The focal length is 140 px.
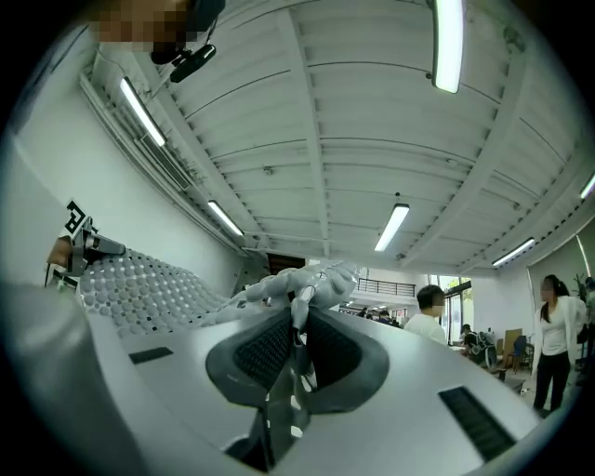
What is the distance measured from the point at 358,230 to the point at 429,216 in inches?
47.87

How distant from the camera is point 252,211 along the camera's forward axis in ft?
9.414

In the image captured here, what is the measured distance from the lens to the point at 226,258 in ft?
14.127

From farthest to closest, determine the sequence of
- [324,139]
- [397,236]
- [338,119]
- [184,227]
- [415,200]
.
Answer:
[184,227] > [397,236] > [415,200] > [324,139] > [338,119]

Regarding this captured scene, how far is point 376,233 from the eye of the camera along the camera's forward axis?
95.53 inches

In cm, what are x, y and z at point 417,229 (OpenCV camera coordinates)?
(202.4, -15.8, 199.0)

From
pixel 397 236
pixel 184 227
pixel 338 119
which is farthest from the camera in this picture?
pixel 184 227

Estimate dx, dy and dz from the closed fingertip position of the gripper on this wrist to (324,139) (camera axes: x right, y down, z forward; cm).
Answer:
(27.0, -109.8, 119.0)

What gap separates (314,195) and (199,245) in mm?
3327

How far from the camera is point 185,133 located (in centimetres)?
130.6

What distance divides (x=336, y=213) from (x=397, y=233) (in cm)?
122.5

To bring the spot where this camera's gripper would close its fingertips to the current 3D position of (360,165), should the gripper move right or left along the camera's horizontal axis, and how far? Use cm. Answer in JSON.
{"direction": "right", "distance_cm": 70.3}

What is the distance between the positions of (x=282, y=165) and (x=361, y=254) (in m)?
2.714

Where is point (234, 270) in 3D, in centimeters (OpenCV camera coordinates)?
(-235.2, 114.6, 471.5)

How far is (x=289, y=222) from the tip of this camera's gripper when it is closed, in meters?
2.817

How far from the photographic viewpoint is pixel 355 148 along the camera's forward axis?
1.283 m

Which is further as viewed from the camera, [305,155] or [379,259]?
[379,259]

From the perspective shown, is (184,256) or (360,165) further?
(184,256)

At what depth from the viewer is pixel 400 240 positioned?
2384 mm

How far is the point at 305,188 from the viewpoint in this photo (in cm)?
198.5

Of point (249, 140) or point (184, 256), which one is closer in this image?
point (249, 140)

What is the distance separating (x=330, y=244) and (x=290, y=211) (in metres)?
1.275

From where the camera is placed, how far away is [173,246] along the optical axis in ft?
8.613

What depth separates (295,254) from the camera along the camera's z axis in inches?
145.49

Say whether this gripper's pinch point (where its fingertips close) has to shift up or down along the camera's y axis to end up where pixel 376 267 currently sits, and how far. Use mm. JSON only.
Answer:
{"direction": "down", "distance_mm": 645}

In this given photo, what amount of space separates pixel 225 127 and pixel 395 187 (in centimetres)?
225.9

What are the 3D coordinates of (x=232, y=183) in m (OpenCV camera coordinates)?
(-1.178, -0.961, 2.229)
